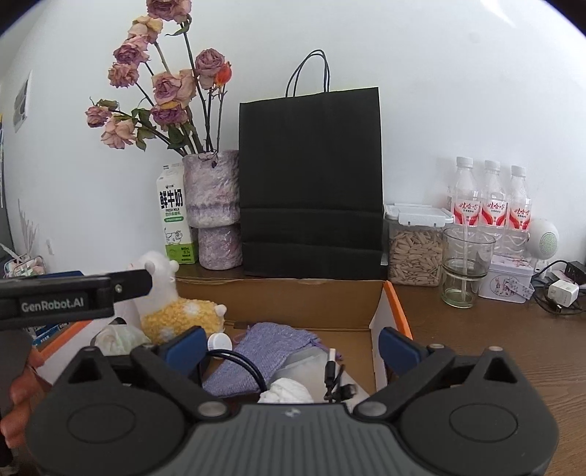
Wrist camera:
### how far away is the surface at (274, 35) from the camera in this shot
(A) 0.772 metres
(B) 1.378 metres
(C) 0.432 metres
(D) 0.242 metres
C

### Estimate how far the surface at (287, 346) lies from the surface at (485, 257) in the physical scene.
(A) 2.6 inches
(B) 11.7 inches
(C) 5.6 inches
B

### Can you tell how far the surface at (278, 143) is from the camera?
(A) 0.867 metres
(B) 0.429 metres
B

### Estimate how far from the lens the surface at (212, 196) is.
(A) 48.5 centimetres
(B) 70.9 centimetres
A

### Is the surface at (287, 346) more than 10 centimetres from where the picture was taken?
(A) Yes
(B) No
A

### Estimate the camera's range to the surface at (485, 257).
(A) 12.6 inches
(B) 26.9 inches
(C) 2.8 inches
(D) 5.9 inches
A

